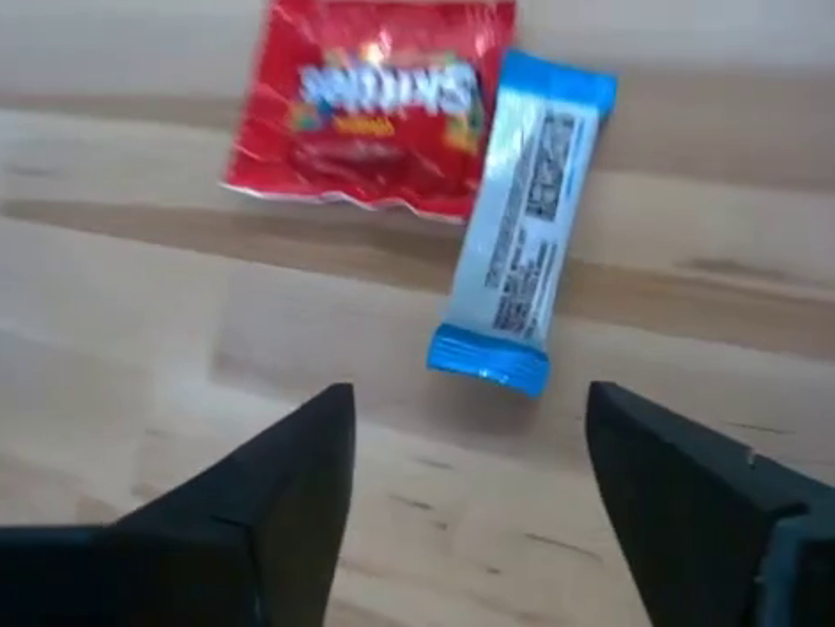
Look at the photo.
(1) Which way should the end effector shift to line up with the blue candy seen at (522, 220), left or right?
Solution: right
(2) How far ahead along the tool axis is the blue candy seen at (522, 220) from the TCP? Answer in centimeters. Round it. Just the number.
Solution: 6
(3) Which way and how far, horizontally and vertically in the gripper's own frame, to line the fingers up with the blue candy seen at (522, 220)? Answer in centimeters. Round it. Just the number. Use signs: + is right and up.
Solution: (2, 2)
